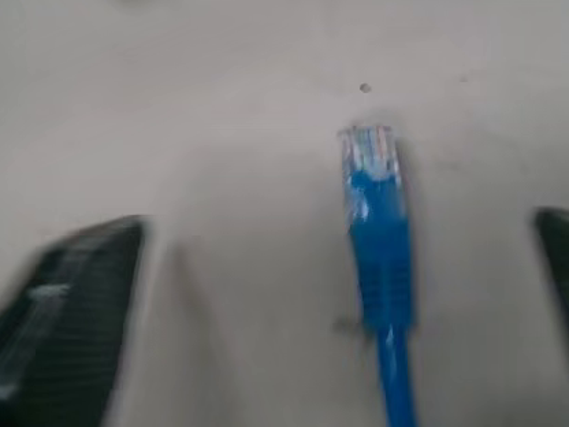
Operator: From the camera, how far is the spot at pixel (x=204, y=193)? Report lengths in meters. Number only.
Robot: 0.122
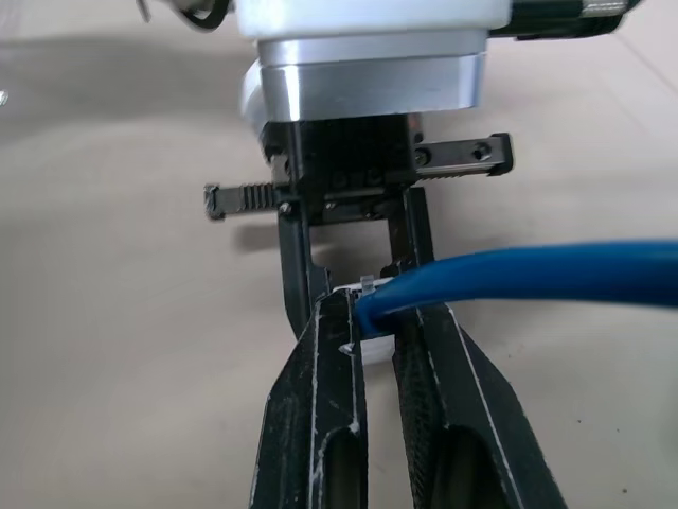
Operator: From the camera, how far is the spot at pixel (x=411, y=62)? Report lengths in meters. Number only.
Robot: 0.080
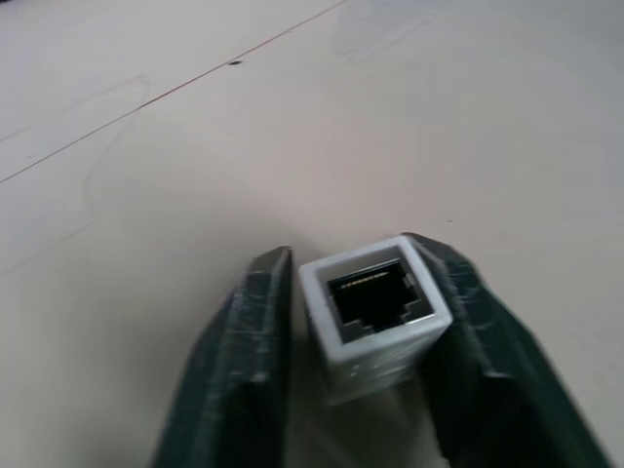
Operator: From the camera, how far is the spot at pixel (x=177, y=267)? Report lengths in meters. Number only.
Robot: 0.107
